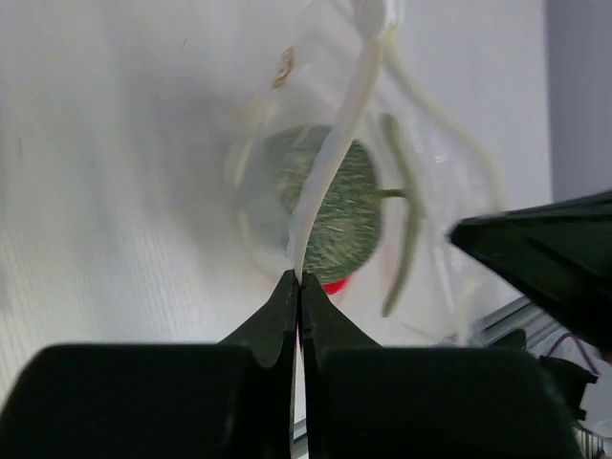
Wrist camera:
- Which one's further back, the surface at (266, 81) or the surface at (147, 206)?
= surface at (266, 81)
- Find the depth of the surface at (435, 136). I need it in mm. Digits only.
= 524
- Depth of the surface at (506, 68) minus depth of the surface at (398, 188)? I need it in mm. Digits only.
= 126
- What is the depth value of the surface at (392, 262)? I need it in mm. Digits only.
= 488
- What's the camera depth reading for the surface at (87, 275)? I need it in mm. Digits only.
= 300
